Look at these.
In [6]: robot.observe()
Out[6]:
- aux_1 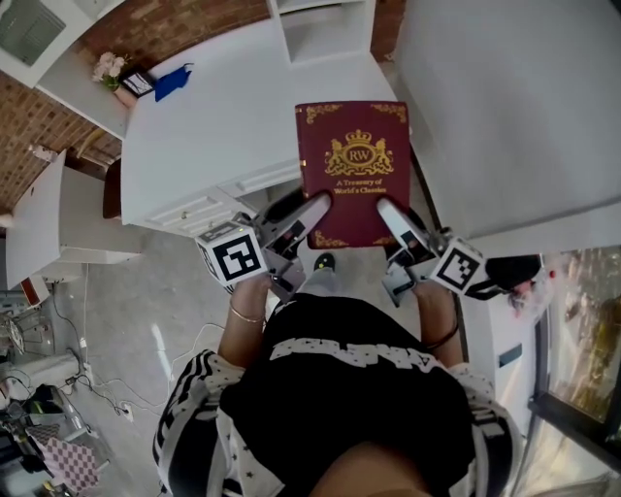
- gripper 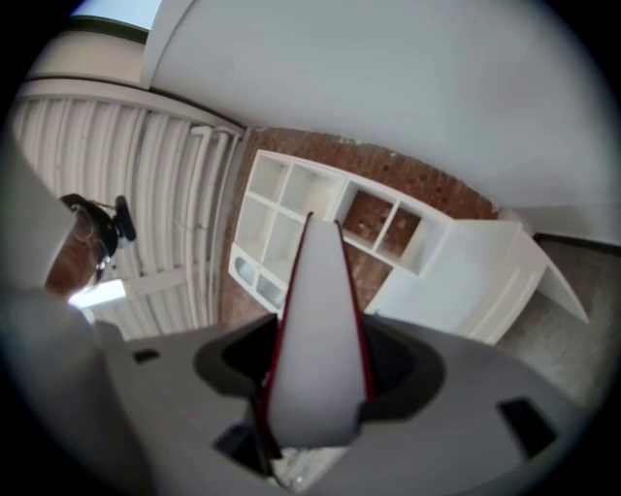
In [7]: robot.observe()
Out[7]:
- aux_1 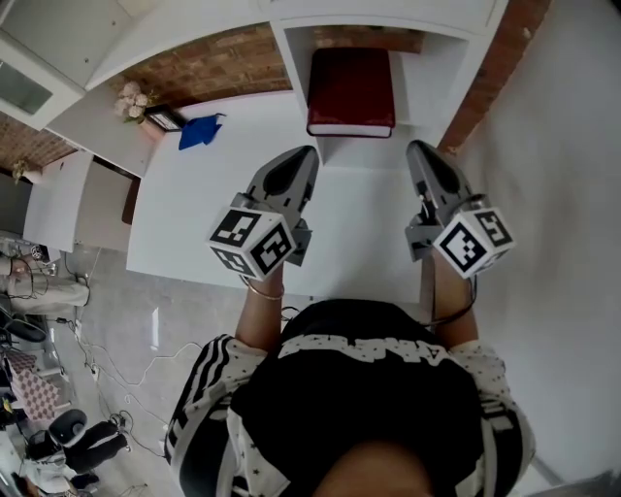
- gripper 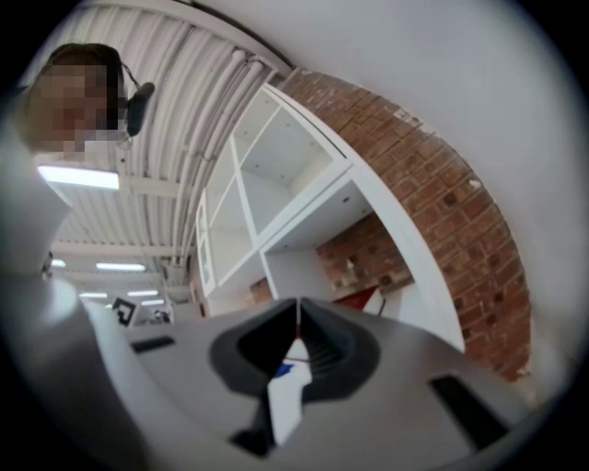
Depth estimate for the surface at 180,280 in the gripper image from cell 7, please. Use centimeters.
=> 300.9 cm.
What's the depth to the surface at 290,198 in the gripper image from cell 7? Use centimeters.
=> Around 57.0 cm.
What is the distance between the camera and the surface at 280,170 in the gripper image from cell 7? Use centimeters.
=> The depth is 51.3 cm.
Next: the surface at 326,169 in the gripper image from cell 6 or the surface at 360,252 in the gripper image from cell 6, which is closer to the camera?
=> The surface at 326,169 in the gripper image from cell 6 is the nearer one.
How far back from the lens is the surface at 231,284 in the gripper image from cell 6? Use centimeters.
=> About 169.7 cm.
